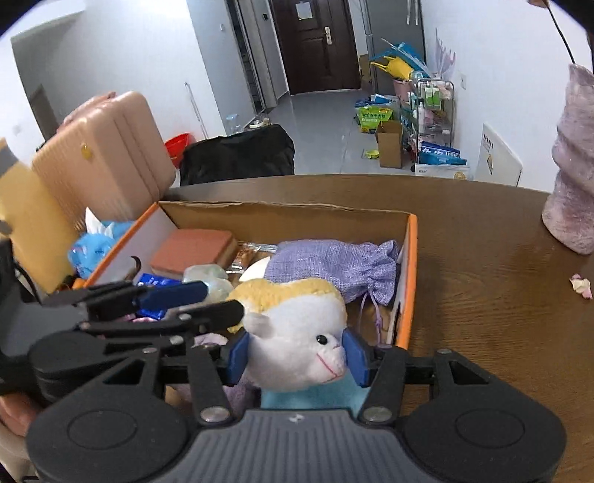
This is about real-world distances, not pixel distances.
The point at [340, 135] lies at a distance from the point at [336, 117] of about 0.6 metres.
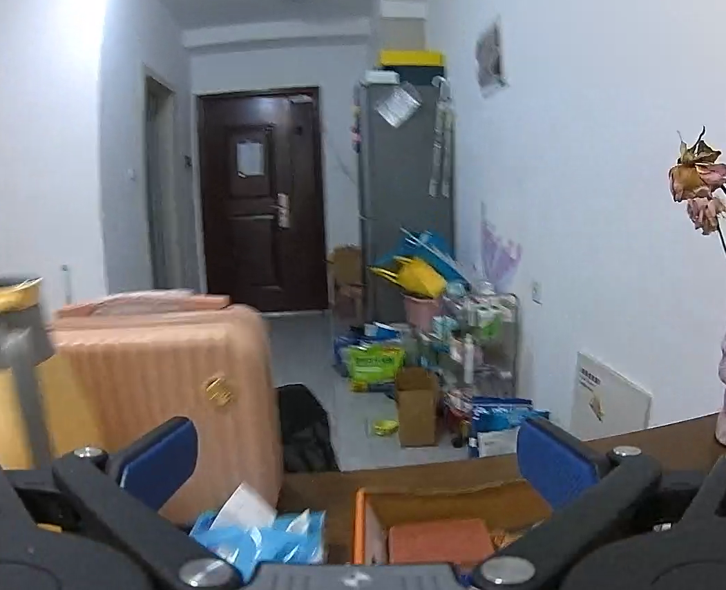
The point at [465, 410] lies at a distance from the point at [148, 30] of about 3.2 metres.
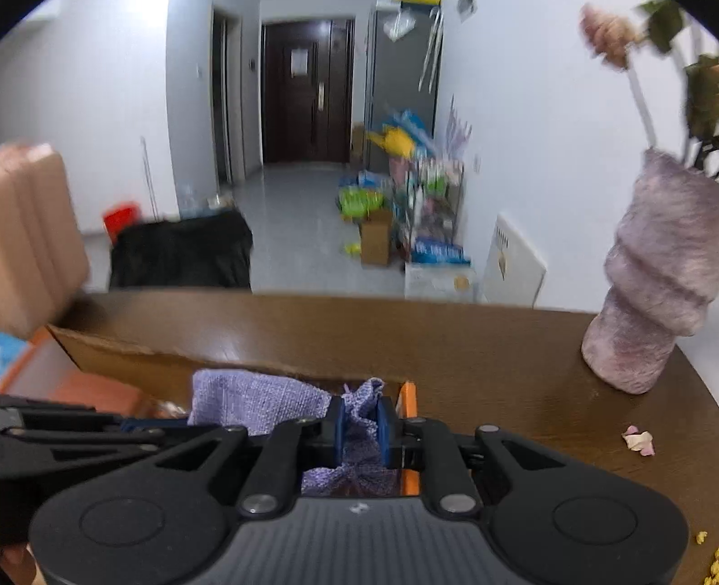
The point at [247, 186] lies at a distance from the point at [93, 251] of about 1.8 metres.
